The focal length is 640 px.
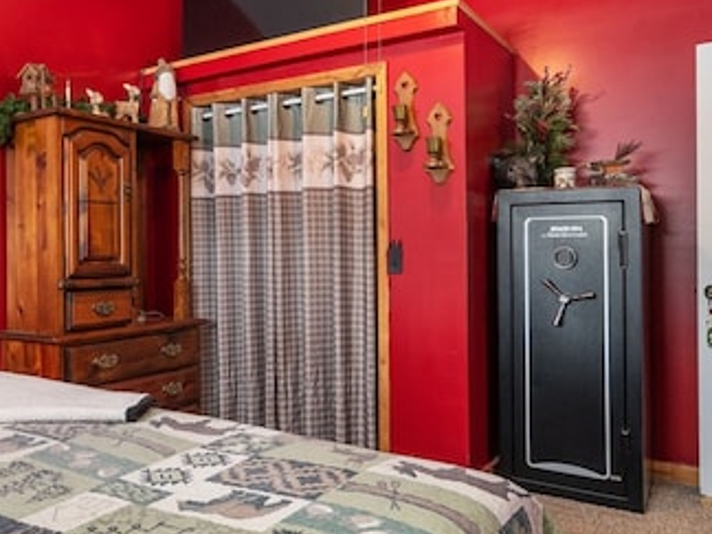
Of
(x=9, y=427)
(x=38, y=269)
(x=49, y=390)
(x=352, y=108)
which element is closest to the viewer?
(x=9, y=427)

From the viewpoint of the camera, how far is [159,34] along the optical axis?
3722 mm

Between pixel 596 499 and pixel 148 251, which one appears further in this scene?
pixel 148 251

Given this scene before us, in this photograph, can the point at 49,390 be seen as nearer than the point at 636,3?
Yes

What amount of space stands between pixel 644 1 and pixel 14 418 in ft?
11.2

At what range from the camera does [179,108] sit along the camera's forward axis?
361 centimetres

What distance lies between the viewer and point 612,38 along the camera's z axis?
3.46 meters

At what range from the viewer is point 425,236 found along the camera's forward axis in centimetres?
312

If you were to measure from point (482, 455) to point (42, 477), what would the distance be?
2490mm

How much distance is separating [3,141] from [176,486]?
91.3 inches

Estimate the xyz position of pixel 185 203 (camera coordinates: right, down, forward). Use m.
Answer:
(-1.00, -0.37, 3.57)

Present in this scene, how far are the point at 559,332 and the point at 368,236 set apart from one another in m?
0.99

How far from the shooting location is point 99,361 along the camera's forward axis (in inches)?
108

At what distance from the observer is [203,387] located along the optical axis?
3470 mm

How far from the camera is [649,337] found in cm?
332

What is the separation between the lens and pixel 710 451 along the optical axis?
3.21 m

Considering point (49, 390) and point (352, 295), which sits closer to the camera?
point (49, 390)

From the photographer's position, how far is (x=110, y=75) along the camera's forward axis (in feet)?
11.2

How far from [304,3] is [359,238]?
1481 mm

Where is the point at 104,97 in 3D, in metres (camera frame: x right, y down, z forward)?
(-1.41, -0.95, 3.38)

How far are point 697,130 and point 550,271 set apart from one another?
3.17ft

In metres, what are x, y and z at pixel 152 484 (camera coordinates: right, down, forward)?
(-0.36, 0.38, 1.09)

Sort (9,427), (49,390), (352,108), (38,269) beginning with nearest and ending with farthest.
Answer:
(9,427)
(49,390)
(38,269)
(352,108)
